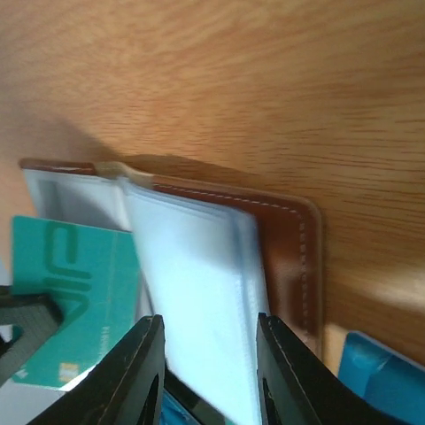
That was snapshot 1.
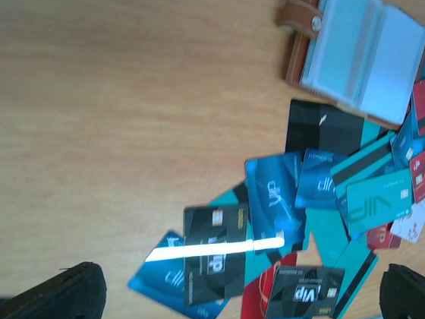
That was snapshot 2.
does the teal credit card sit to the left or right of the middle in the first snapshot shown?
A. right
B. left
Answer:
B
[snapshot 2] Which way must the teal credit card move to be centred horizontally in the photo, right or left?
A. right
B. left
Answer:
B
